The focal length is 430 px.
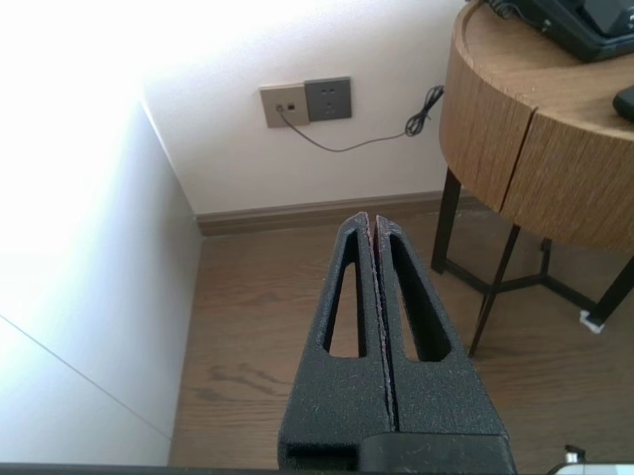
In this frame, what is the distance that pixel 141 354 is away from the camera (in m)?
0.78

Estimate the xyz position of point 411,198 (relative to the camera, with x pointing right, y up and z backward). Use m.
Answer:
(0.237, 0.098, -1.072)

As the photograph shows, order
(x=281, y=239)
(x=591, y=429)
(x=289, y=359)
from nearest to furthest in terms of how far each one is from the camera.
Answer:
(x=591, y=429), (x=289, y=359), (x=281, y=239)

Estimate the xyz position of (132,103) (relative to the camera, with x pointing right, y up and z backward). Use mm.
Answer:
(-332, 241, -795)

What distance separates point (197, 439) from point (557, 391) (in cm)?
69.7

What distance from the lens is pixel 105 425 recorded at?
651mm

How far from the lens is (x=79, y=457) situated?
1.921 ft

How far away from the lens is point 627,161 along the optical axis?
1.292ft

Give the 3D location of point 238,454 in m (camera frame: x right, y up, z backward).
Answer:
(-0.147, -0.413, -0.815)

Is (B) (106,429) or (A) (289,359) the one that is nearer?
(B) (106,429)

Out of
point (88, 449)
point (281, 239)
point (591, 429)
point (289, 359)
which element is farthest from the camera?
point (281, 239)

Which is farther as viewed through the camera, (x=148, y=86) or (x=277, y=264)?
(x=277, y=264)

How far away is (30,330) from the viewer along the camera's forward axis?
1.691ft

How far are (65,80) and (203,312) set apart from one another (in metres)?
0.57

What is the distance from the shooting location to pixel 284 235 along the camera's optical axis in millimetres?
1135

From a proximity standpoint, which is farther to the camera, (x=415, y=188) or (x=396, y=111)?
(x=415, y=188)

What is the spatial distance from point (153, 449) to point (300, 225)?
598 mm

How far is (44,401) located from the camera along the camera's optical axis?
52.9 cm

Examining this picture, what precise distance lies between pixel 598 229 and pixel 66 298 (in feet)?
2.17

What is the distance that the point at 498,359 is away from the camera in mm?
835

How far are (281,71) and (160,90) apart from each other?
0.23 metres

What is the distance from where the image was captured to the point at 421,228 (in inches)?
42.18

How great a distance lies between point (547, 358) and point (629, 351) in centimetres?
15.9
